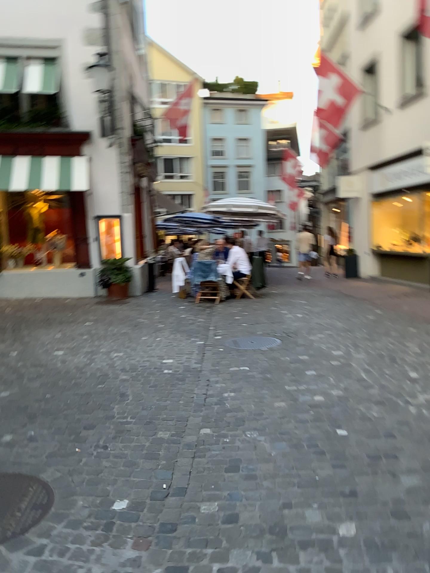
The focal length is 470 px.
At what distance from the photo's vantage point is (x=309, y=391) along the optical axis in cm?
398

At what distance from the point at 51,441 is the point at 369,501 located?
199 cm

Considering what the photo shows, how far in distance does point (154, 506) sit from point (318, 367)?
2646mm

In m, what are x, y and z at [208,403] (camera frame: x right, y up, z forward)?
(-0.05, -1.00, 3.86)

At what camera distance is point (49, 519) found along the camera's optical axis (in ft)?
7.41

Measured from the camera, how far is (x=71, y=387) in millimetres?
4207

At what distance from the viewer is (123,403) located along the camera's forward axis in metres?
3.86

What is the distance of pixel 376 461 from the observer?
275 cm

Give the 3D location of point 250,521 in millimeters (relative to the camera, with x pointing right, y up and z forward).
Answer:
(174, -1138, 2236)

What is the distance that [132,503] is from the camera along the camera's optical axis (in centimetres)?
241

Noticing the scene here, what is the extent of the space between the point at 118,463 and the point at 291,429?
3.83ft

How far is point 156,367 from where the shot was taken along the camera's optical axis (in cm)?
486

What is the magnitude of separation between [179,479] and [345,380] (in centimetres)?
208

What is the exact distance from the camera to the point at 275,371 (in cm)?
461

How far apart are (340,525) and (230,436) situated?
1123 mm

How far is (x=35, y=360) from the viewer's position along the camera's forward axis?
16.4 ft

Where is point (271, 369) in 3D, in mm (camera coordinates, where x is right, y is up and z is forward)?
(563, -882, 4691)
